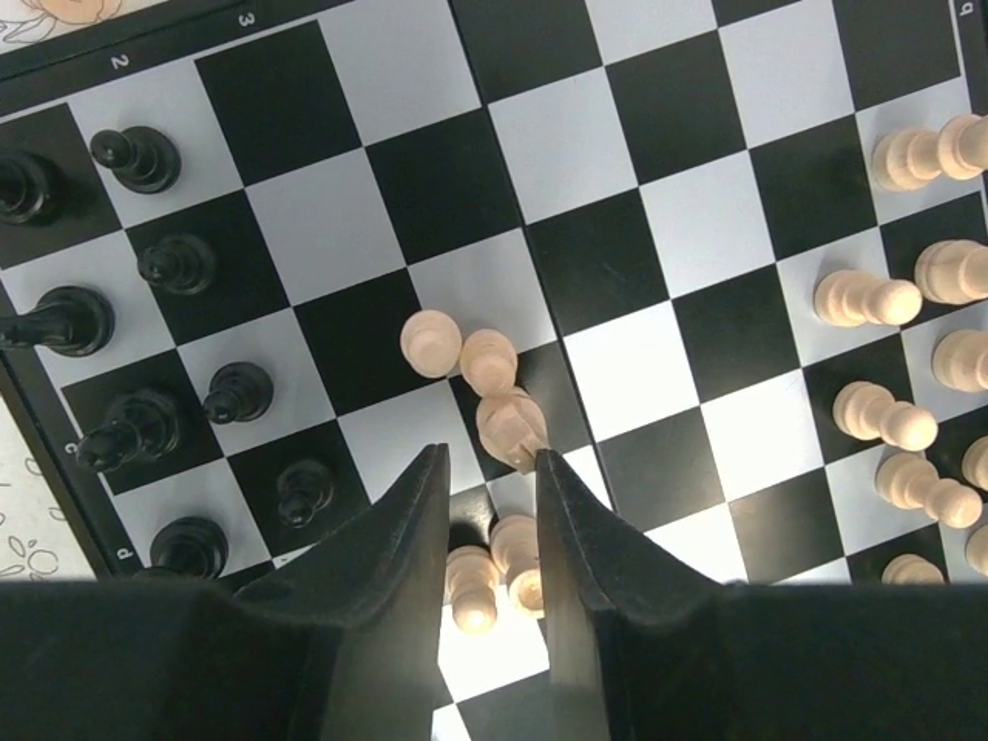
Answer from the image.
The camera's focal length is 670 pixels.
For the small tan pawn located at (x=517, y=528), what's the left/right correction for the gripper? A rough figure will do. Tell me briefly. It's 6 millimetres right.
Question for the scene: gripper goes 120 millimetres ahead in its facing direction — is the board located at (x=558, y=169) still beyond it? Write 1 for yes and 0 for no. 0
Is the board leftwards compared to the claw? Write 1 for yes and 0 for no. 0
Give me the depth of the small tan pawn located at (x=517, y=528). A rough figure will do. Tell me briefly. Its depth is about 182 millimetres.
